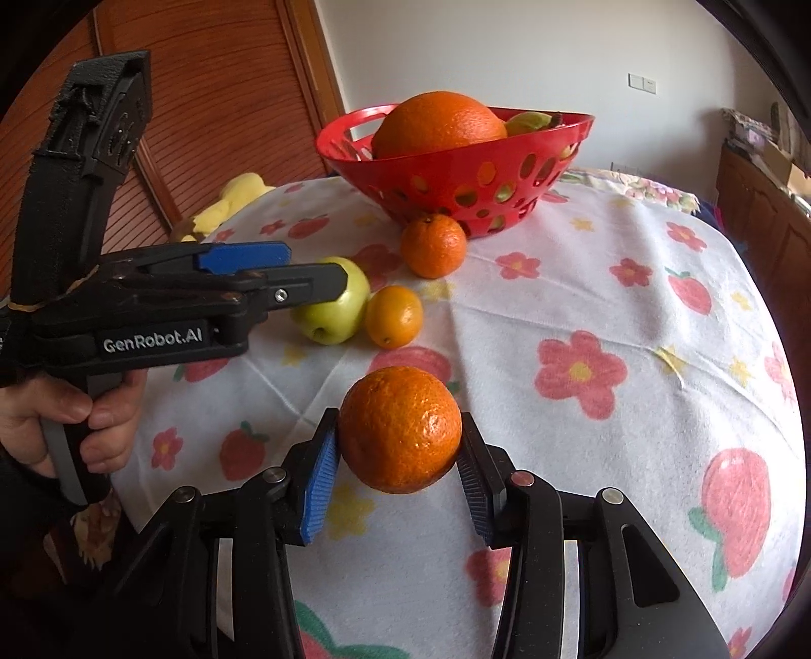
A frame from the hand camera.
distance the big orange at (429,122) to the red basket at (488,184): 0.052 m.
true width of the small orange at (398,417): 0.041 m.
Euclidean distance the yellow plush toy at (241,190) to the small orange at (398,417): 0.709 m.
